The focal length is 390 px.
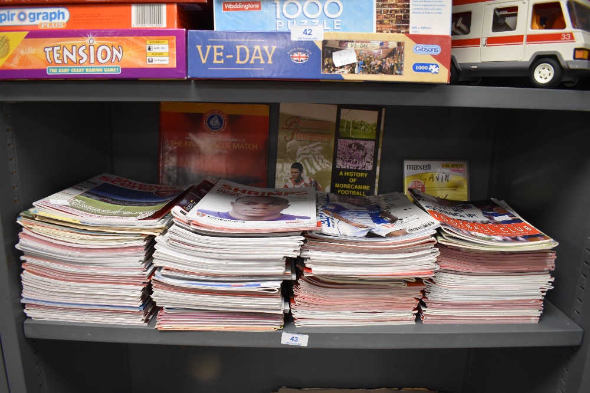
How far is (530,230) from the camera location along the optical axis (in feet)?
2.85

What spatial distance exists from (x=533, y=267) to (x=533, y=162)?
0.98 feet

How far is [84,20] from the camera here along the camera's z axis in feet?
2.38

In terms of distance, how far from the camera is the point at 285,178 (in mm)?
1157

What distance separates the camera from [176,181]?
1.16 metres

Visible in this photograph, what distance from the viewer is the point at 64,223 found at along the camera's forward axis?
82cm

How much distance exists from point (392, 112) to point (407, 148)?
0.37ft

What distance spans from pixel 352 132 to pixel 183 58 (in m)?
0.56

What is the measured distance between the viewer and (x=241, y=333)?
2.75 ft

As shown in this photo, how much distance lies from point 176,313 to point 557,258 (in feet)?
2.88

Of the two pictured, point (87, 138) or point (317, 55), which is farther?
point (87, 138)

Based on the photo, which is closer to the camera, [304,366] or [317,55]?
[317,55]

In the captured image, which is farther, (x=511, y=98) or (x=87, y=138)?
(x=87, y=138)

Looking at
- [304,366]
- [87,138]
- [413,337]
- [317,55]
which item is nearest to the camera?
[317,55]

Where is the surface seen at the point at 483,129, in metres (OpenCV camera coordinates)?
(0.55, -0.20, 1.16)

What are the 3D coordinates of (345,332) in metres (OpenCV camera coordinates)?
(0.11, 0.29, 0.84)

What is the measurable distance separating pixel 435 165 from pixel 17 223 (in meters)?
1.06

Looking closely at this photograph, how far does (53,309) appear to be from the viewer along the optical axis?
86 centimetres

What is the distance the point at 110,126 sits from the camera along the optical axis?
1.16 metres

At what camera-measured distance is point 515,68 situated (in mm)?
811

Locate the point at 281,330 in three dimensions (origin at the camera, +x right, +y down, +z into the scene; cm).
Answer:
(-3, 28, 84)

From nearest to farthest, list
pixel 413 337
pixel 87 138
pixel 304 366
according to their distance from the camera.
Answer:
pixel 413 337 < pixel 87 138 < pixel 304 366

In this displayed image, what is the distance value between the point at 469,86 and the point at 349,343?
569 mm
